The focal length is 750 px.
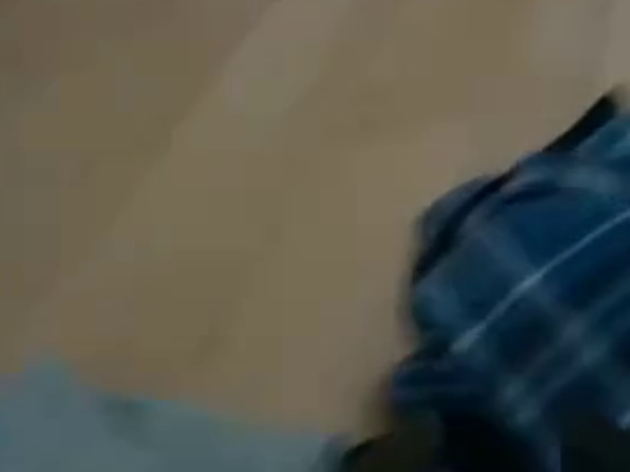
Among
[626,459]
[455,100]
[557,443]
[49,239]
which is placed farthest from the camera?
[455,100]

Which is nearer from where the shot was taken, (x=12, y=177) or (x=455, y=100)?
(x=12, y=177)

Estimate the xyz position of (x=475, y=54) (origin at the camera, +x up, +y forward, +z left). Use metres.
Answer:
(0.072, 0.301, -0.065)

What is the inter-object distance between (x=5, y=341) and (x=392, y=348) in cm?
9.6

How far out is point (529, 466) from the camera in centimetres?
14.6

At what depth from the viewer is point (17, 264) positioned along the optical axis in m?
0.21

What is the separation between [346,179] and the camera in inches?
9.62

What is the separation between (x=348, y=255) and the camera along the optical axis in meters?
0.22

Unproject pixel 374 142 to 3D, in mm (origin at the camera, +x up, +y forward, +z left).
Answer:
(31, 258, -21)

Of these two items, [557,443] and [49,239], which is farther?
[49,239]

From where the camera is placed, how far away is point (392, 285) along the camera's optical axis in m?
0.22

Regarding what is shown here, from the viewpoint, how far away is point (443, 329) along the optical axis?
174 millimetres

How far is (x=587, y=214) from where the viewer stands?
6.31 inches

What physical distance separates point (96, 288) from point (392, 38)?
0.16m

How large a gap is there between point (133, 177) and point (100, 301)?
0.148ft

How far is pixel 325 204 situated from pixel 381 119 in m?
0.05

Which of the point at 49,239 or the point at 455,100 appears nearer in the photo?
the point at 49,239

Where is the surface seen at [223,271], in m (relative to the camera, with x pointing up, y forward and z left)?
(-0.010, 0.214, 0.024)

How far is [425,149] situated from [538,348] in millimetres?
120

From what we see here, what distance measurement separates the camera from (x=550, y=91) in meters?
0.29

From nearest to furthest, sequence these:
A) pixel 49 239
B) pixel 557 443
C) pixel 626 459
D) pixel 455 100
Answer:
pixel 626 459 → pixel 557 443 → pixel 49 239 → pixel 455 100

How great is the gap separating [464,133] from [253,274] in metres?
0.10

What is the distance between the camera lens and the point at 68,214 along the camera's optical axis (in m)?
0.22
